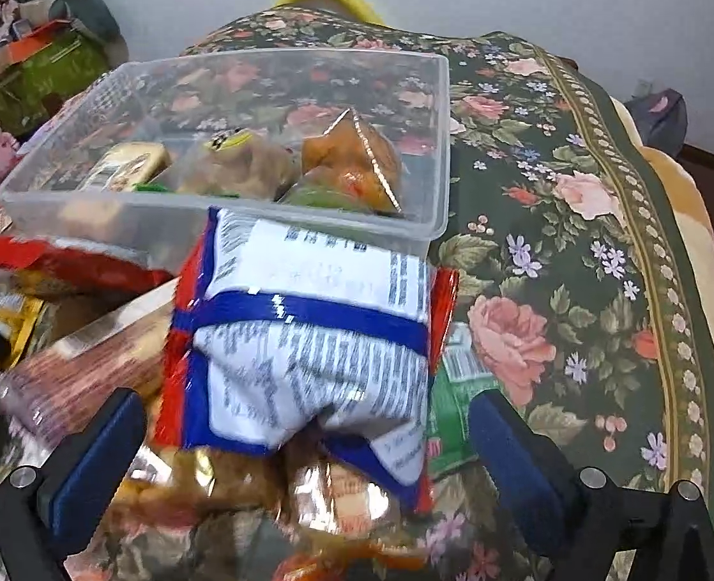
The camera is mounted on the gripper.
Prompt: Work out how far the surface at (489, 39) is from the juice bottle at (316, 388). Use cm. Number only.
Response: No juice bottle in view.

